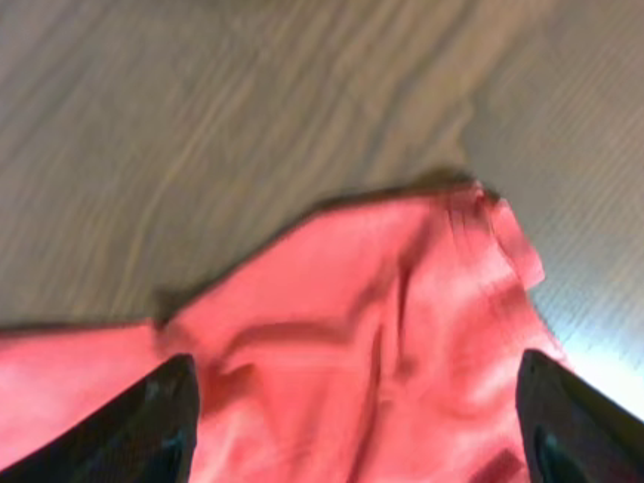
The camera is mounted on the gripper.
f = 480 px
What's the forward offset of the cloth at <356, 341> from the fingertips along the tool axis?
14 centimeters.
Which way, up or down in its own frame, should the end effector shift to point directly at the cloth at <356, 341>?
Down.
